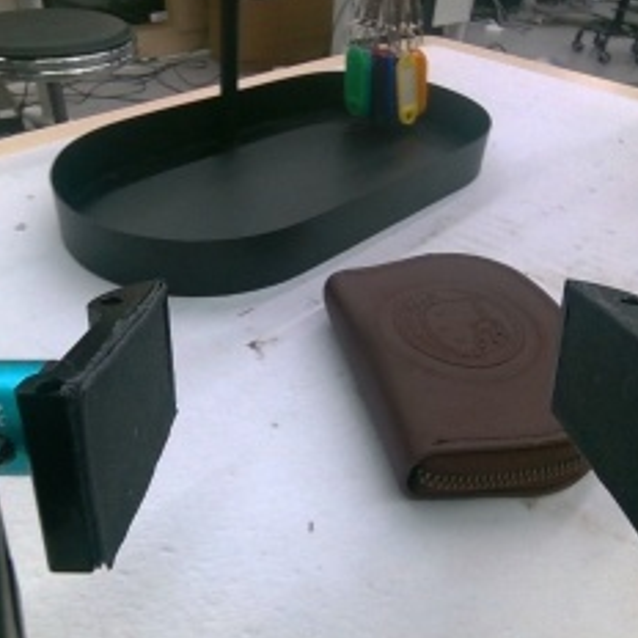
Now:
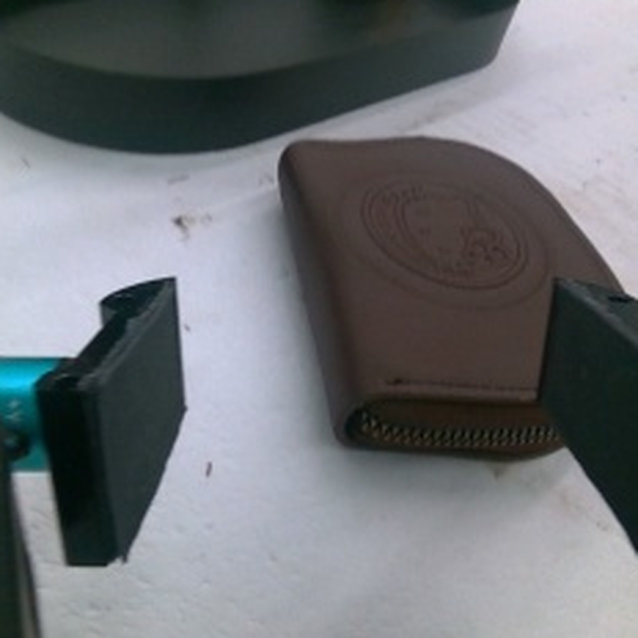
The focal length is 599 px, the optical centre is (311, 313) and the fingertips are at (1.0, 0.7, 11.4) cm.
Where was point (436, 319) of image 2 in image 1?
[462, 393]
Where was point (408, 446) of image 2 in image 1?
[456, 491]
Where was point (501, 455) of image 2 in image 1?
[530, 491]
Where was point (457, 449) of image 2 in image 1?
[495, 489]
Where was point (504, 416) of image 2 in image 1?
[527, 458]
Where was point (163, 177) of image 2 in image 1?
[234, 312]
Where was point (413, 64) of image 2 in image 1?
[415, 193]
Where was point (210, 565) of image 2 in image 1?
[324, 594]
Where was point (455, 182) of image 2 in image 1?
[460, 287]
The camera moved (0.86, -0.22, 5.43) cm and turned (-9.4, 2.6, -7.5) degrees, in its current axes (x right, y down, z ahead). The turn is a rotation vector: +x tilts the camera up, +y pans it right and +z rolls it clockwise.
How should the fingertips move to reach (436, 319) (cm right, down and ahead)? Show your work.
Match in image 1: (462, 393)
Lens distortion: small
Corrected for the turn = (462, 393) rotated by (9.4, -2.6, 7.5) degrees = (427, 311)
Shift in x = 427 - 436 = -9 px, too small to triangulate
Depth ≈ 14.7 cm
Right of the camera = (x - centre x) × depth / focal length = (436 - 311) × 14.7 / 599 = 3.1 cm
Down from the camera = (y - centre y) × depth / focal length = (319 - 313) × 14.7 / 599 = 0.1 cm
From the fingertips = (right, down, depth) - fingertips = (3.1, 0.1, 14.7) - (1.0, 0.7, 11.4) = (2.1, -0.6, 3.3) cm
Would closing now pinch that exact spot? no
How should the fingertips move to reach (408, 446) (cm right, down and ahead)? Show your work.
Match in image 1: (456, 491)
Lens distortion: small
Corrected for the turn = (456, 491) rotated by (9.4, -2.6, 7.5) degrees = (406, 402)
Shift in y = 402 - 446 = -44 px
Pixels from centre = 402 - 313 = 89 px
Depth = (focal length × move down - pixels from centre × move ahead) / shift = (599 × (-0.22) - 89 × 5.43) / (-44) = (-131.78 - 483.27) / (-44) = -615.05 / (-44) = 14.0 cm
Right of the camera = (x - centre x) × depth / focal length = (408 - 311) × 14.0 / 599 = 2.3 cm
Down from the camera = (y - centre y) × depth / focal length = (446 - 313) × 14.0 / 599 = 3.1 cm
From the fingertips = (right, down, depth) - fingertips = (2.3, 3.1, 14.0) - (1.0, 0.7, 11.4) = (1.3, 2.4, 2.6) cm
Would closing now pinch that exact spot? no
